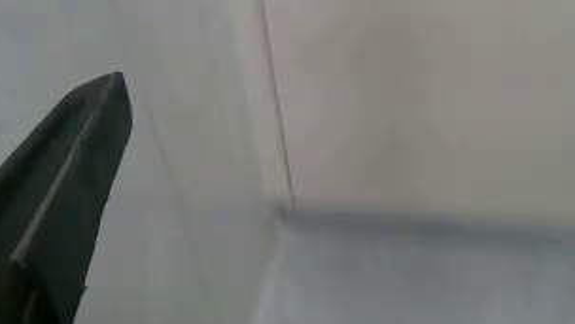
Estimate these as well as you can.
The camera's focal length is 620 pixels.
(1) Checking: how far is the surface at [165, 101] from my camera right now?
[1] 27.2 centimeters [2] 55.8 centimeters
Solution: [2] 55.8 centimeters
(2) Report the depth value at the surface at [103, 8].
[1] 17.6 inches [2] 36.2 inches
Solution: [1] 17.6 inches
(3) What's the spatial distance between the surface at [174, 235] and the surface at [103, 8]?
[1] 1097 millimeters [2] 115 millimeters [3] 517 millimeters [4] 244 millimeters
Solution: [4] 244 millimeters
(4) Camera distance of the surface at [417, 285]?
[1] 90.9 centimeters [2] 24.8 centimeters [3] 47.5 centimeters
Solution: [1] 90.9 centimeters
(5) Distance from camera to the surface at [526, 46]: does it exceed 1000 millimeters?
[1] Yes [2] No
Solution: [2] No
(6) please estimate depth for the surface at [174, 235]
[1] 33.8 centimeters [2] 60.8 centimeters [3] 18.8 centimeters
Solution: [2] 60.8 centimeters
